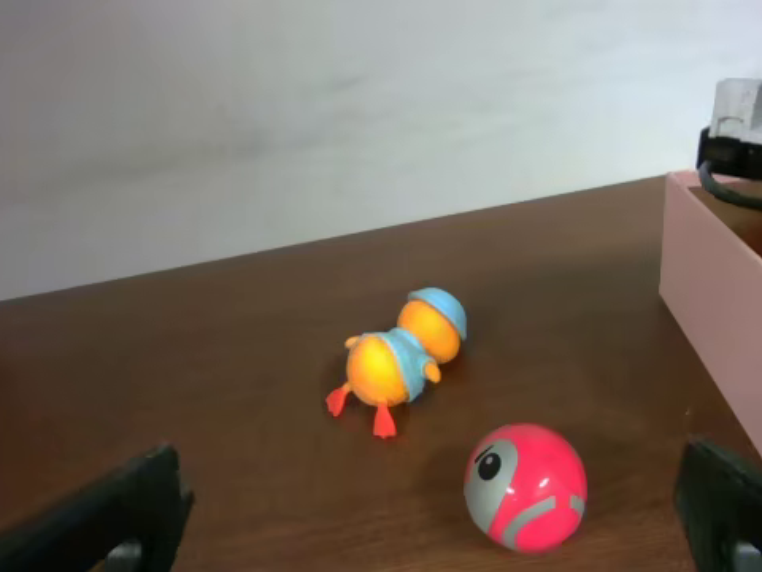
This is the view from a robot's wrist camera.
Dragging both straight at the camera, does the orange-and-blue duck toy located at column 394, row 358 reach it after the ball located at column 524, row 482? yes
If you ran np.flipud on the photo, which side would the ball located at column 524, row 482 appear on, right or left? right
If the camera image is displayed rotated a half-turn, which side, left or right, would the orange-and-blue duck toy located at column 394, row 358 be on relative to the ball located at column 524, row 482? right
